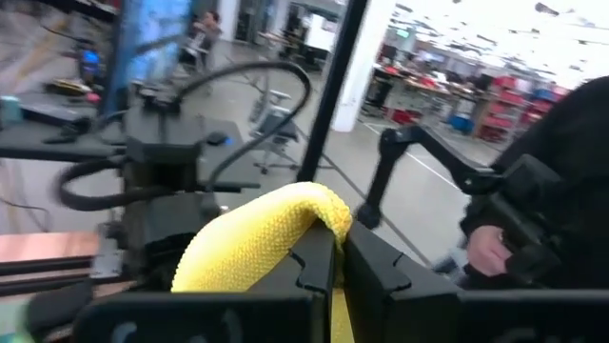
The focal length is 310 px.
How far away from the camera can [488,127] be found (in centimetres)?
530.4

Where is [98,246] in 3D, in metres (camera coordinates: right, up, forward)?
(-0.490, -0.169, 0.717)

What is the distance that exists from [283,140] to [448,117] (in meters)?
3.639

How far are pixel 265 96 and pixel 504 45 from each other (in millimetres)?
4208

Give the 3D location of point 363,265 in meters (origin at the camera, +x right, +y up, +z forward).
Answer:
(0.013, -0.021, 0.072)

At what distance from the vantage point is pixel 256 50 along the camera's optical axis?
18.415 ft

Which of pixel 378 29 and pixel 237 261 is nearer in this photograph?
pixel 237 261

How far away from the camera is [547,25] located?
14.926 feet

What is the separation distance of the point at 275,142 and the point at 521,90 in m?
4.325

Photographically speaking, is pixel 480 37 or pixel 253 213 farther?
pixel 480 37

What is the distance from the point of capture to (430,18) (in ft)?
16.920

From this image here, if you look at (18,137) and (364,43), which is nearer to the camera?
(18,137)

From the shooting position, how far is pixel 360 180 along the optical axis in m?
3.487

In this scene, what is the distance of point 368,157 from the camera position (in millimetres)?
4171

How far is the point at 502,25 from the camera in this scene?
15.727ft

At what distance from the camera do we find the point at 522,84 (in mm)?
4913

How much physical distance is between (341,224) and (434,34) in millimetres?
6046
